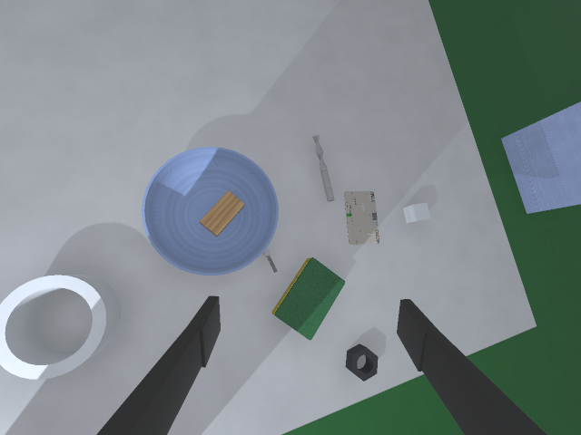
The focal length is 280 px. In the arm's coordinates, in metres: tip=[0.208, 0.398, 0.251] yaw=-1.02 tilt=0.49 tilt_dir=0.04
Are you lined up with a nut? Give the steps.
Nut: at (369, 364)
Going straight down, the gripper lands at: (253, 287)
Error right in the picture ~ 0.167 m
Error up in the picture ~ -0.107 m
Picture right, in the arm's axes = (cos(yaw), sin(yaw)) = (cos(-1.02), sin(-1.02)) = (0.523, -0.852)
Picture up, in the arm's axes = (-sin(yaw), cos(yaw)) = (0.852, 0.523)
Move = error right * picture right + error up * picture up = 0.167 * (0.523, -0.852) + (-0.107) * (0.852, 0.523) = (-0.004, -0.198) m
New position = tip + move = (0.208, 0.398) + (-0.004, -0.198) = (0.204, 0.200) m
Length of the move = sqrt((-0.004)**2 + (-0.198)**2) = 0.198 m
Lined up (within 0.02 m)? 0.198 >= 0.02, so no
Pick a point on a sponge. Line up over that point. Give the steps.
Sponge: at (309, 297)
Going straight down, the gripper lands at: (253, 287)
Error right in the picture ~ 0.073 m
Error up in the picture ~ -0.012 m
Picture right, in the arm's axes = (cos(yaw), sin(yaw)) = (cos(-1.02), sin(-1.02)) = (0.523, -0.852)
Picture up, in the arm's axes = (-sin(yaw), cos(yaw)) = (0.852, 0.523)
Move = error right * picture right + error up * picture up = 0.073 * (0.523, -0.852) + (-0.012) * (0.852, 0.523) = (0.028, -0.068) m
New position = tip + move = (0.208, 0.398) + (0.028, -0.068) = (0.236, 0.330) m
Length of the move = sqrt(0.028**2 + (-0.068)**2) = 0.074 m
Lined up already (within 0.02 m)? 0.074 >= 0.02, so no
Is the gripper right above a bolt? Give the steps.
Bolt: at (267, 255)
Going straight down, the gripper lands at: (253, 287)
Error right in the picture ~ 0.016 m
Error up in the picture ~ 0.045 m
Picture right, in the arm's axes = (cos(yaw), sin(yaw)) = (cos(-1.02), sin(-1.02)) = (0.523, -0.852)
Picture up, in the arm's axes = (-sin(yaw), cos(yaw)) = (0.852, 0.523)
Move = error right * picture right + error up * picture up = 0.016 * (0.523, -0.852) + 0.045 * (0.852, 0.523) = (0.047, 0.010) m
New position = tip + move = (0.208, 0.398) + (0.047, 0.010) = (0.255, 0.408) m
Length of the move = sqrt(0.047**2 + 0.010**2) = 0.048 m
Lined up (within 0.02 m)? 0.048 >= 0.02, so no
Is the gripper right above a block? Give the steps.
Block: at (221, 213)
Going straight down, the gripper lands at: (253, 287)
Error right in the picture ~ -0.048 m
Error up in the picture ~ 0.099 m
Picture right, in the arm's axes = (cos(yaw), sin(yaw)) = (cos(-1.02), sin(-1.02)) = (0.523, -0.852)
Picture up, in the arm's axes = (-sin(yaw), cos(yaw)) = (0.852, 0.523)
Move = error right * picture right + error up * picture up = -0.048 * (0.523, -0.852) + 0.099 * (0.852, 0.523) = (0.059, 0.093) m
New position = tip + move = (0.208, 0.398) + (0.059, 0.093) = (0.267, 0.491) m
Length of the move = sqrt(0.059**2 + 0.093**2) = 0.110 m
Lined up (within 0.02 m)? 0.110 >= 0.02, so no
